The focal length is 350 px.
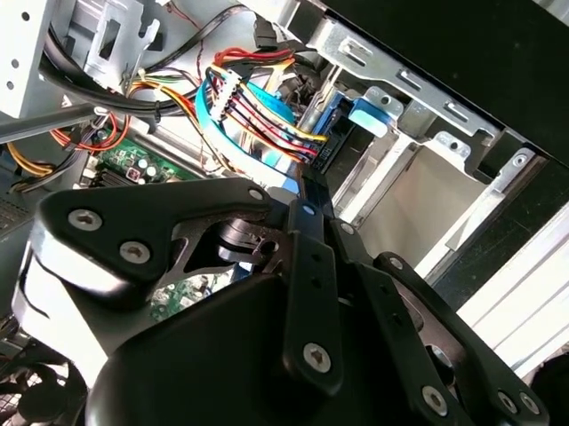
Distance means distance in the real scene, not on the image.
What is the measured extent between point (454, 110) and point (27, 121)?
240 mm

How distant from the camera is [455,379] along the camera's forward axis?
91 mm

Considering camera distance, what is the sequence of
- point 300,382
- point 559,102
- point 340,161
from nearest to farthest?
point 300,382, point 559,102, point 340,161

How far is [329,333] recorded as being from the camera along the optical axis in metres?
0.072

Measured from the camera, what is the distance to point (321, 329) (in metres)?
0.072

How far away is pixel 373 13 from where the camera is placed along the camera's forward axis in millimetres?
120

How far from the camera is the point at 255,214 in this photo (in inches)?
4.26

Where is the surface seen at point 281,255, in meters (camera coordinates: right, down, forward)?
(-0.001, 0.013, 0.102)

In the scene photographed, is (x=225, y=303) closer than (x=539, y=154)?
Yes

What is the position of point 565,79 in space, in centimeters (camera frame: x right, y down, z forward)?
(10.1, -4.7, 12.4)

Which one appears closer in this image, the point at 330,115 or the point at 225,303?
the point at 225,303

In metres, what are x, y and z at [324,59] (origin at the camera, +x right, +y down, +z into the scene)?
(0.031, -0.113, 0.262)

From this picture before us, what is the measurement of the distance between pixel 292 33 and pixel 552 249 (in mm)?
348

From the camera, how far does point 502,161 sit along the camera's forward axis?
14.2cm

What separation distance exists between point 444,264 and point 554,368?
25.60 inches

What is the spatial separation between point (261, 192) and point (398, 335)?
2.37 inches

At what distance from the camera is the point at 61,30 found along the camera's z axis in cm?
27.4

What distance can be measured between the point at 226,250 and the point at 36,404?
32.2cm

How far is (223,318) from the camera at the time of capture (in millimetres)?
75

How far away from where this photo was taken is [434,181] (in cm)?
22.5

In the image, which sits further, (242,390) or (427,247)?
(427,247)

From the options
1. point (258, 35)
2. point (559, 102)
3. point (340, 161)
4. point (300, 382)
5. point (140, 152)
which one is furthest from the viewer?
point (140, 152)

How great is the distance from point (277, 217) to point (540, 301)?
0.372 meters
